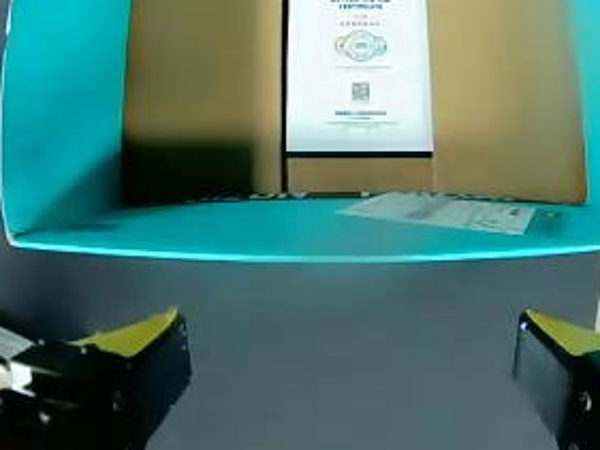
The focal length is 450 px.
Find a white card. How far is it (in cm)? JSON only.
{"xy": [359, 94], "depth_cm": 34.5}
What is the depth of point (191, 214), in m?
0.286
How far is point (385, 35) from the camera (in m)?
0.345
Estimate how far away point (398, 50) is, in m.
0.345
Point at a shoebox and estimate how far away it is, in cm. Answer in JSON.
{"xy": [374, 39], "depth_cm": 34.5}
